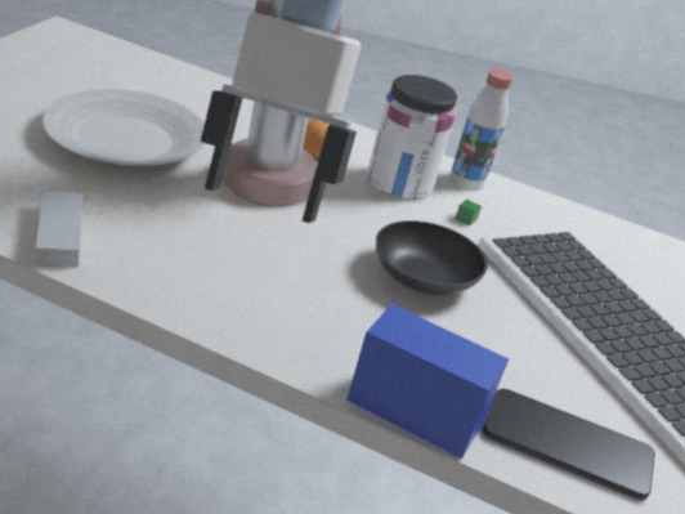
1. Which sits in front relative to the camera, the keyboard at (x=638, y=351) or the box at (x=426, y=379)?
the box
2. Which sits in front relative to the camera, point (x=262, y=468) or the jar at (x=412, y=137)?
the jar at (x=412, y=137)
3. Which sits in front relative to the camera, point (x=129, y=77) or point (x=428, y=223)?
point (x=428, y=223)
